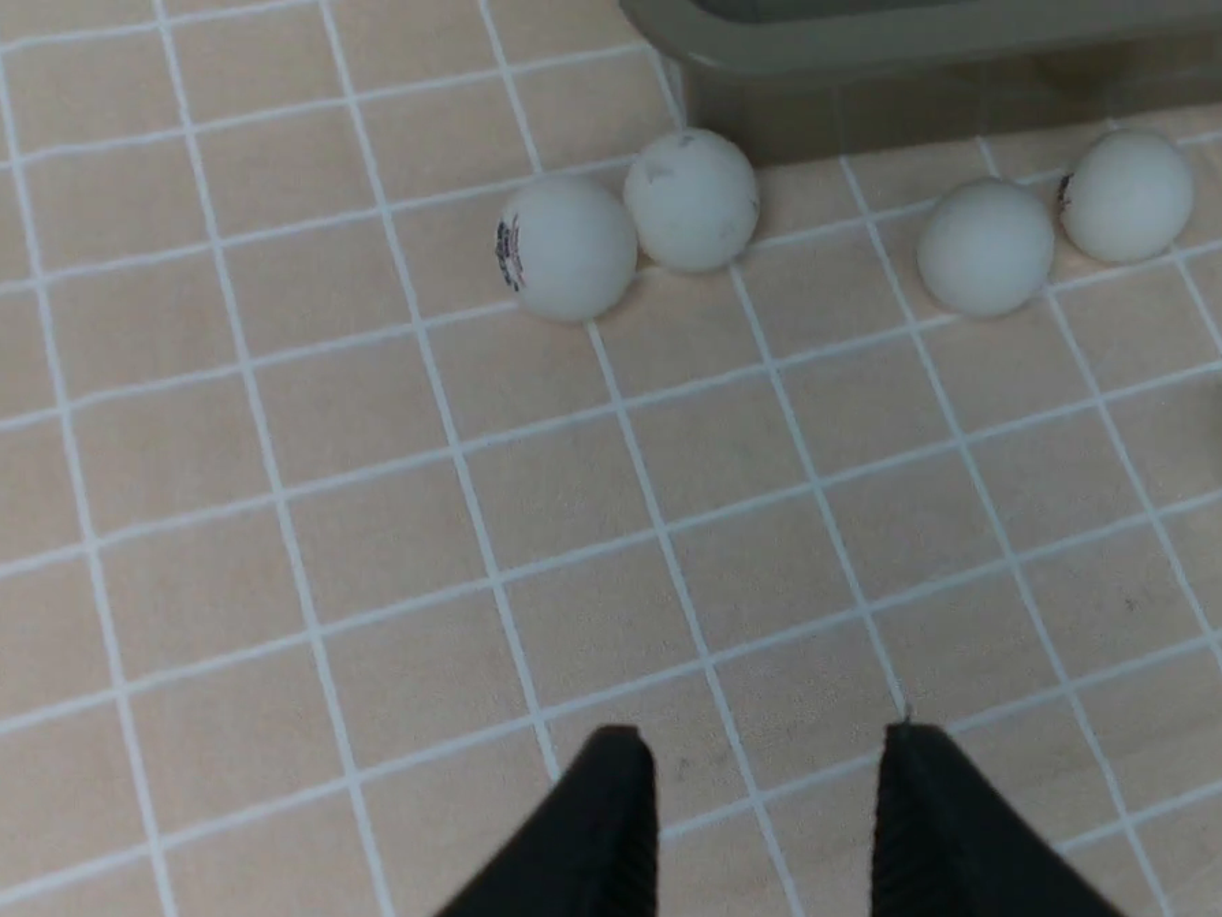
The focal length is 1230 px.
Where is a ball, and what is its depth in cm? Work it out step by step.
Pixel: (566, 234)
Endpoints: (565, 175), (565, 321)
Size in pixels = 321 - 175 = 146 px
Physical size: about 4.0 cm
Depth = focal length * physical size / size in pixels = 1230 * 4.0 / 146 = 33.7 cm
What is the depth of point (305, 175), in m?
0.368
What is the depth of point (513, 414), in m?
0.353
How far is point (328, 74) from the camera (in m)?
0.382
